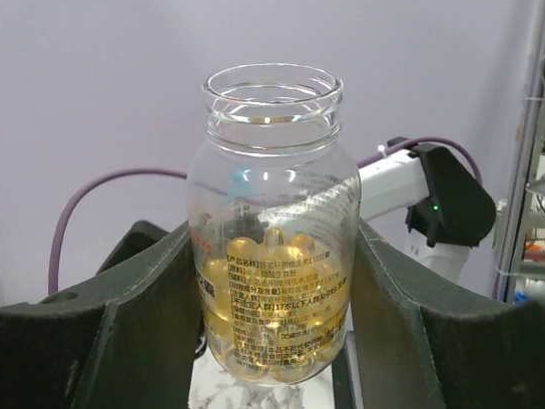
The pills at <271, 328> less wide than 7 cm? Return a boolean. true
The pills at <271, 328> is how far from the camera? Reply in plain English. The camera sees the pills at <271, 328> at a depth of 4.1 in.
